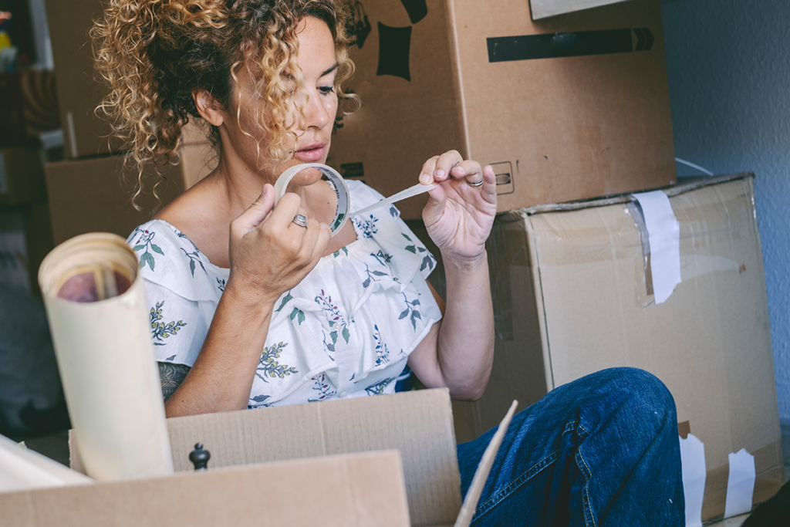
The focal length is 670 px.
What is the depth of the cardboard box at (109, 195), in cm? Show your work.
Edges: (48, 201), (183, 187)
Physical size ~ 28.6 cm
Apparent size = sqrt((183 - 48)**2 + (201 - 187)**2) = 136 px
Depth = focal length * physical size / apparent size = 670 * 28.6 / 136 = 140.9 cm
